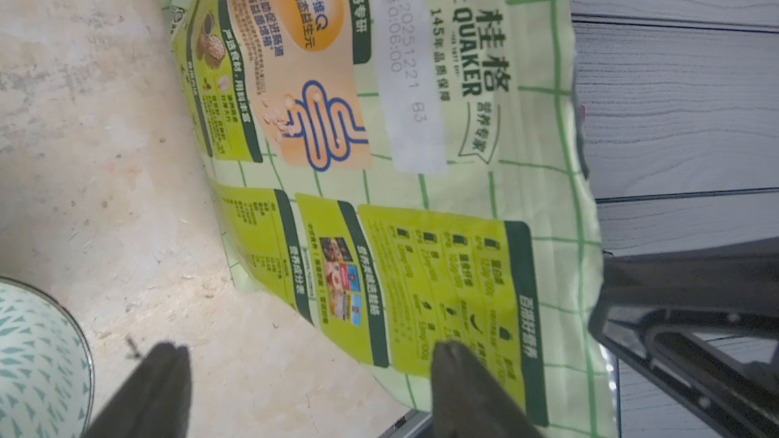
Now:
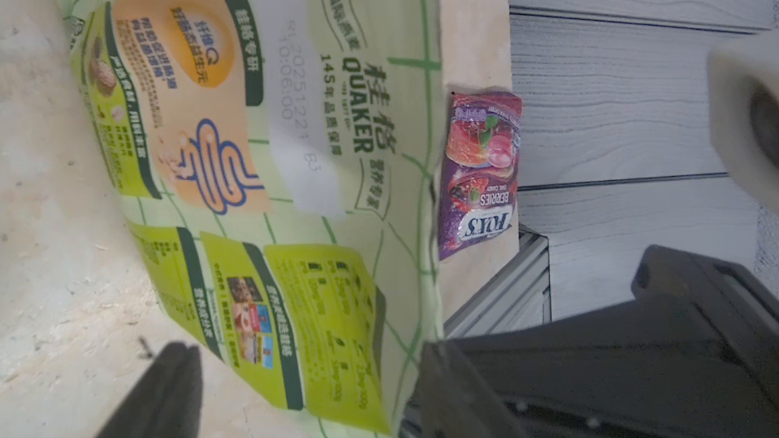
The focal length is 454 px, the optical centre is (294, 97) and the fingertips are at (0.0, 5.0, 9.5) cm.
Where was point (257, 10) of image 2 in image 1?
out of view
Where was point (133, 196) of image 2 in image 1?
[234, 160]
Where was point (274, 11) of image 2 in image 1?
out of view
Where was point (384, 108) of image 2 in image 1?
[497, 50]
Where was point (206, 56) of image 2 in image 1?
[316, 22]
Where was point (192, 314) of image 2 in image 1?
[286, 272]
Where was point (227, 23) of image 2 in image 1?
out of view
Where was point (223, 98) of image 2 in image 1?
[329, 60]
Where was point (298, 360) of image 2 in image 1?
[385, 319]
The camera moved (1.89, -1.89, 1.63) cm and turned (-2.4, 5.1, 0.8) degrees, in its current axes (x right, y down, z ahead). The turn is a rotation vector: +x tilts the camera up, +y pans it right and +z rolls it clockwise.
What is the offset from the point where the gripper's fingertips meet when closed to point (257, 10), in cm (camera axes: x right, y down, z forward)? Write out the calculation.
In image 1: out of view, so can't triangulate
Estimated depth ≈ 12.4 cm
Right of the camera ≈ -1.0 cm
Down from the camera ≈ -2.2 cm
From the fingertips = (right, down, depth) - fingertips = (-1.0, -2.2, 12.4) - (0.0, 5.0, 9.5) = (-1.0, -7.2, 2.9) cm
Between the fingers? no
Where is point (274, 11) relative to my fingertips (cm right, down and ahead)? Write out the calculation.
In image 1: out of view, so can't triangulate
Estimated depth ≈ 12.2 cm
Right of the camera = (x - centre x) × depth / focal length = (274 - 294) × 12.2 / 454 = -0.5 cm
Down from the camera = (y - centre y) × depth / focal length = (11 - 97) × 12.2 / 454 = -2.3 cm
From the fingertips = (right, down, depth) - fingertips = (-0.5, -2.3, 12.2) - (0.0, 5.0, 9.5) = (-0.5, -7.3, 2.7) cm
Between the fingers? no
